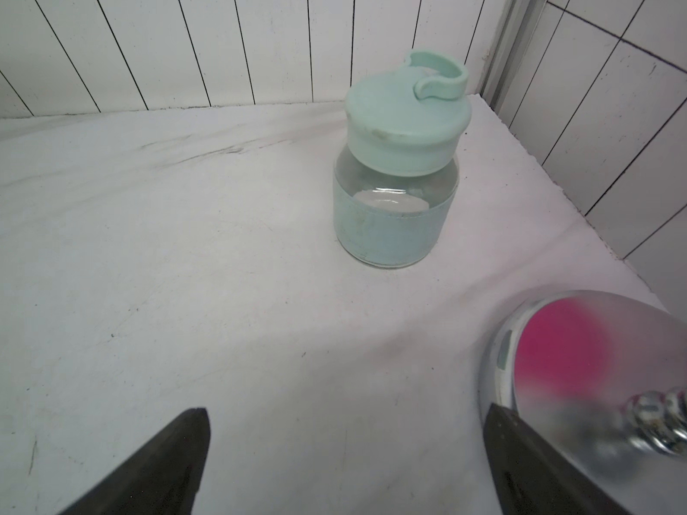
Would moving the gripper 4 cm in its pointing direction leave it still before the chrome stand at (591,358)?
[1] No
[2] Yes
2

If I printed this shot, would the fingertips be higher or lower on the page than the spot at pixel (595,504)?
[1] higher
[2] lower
1

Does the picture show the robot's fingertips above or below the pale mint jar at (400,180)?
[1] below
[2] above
1

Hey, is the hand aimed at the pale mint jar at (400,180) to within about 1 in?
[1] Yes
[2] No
2

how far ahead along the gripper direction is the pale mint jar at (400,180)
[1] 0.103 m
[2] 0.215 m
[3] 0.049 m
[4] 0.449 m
1

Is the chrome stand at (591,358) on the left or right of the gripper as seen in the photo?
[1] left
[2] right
2

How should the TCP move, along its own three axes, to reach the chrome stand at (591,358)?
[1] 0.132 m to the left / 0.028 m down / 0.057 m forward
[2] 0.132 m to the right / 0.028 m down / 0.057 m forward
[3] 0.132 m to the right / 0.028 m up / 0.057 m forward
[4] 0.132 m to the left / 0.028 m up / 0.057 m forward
2

